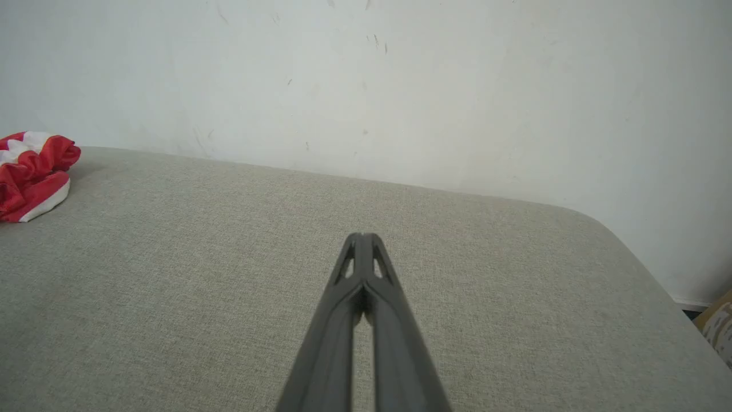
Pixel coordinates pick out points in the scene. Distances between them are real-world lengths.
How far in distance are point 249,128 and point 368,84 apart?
280 millimetres

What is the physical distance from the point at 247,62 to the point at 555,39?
53.6cm

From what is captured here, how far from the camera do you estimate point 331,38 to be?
1.607 feet

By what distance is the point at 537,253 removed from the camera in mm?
357

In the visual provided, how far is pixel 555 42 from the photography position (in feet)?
1.452

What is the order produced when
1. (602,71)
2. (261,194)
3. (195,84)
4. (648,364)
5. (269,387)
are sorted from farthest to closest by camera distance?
(195,84) → (602,71) → (261,194) → (648,364) → (269,387)

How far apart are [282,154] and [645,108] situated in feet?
2.300

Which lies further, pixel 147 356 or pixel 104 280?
pixel 104 280

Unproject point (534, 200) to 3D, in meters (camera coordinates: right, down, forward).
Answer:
(0.367, -0.007, 0.605)

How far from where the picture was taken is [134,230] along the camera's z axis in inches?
12.47

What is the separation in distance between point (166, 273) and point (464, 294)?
29.3 cm

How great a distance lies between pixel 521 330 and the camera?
0.259 m

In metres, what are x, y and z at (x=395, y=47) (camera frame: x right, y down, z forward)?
(0.054, -0.269, 0.483)

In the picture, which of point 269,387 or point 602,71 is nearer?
point 269,387

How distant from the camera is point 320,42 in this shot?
1.631ft

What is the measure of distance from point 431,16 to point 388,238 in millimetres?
369

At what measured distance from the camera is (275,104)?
575 millimetres

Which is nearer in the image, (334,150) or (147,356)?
(147,356)

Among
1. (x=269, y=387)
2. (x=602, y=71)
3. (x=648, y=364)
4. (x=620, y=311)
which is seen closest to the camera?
(x=269, y=387)

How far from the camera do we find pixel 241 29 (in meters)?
0.505

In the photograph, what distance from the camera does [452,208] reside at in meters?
0.427

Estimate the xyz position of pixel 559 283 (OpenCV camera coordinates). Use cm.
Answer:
(22.2, 9.1, 31.6)

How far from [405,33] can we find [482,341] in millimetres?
464
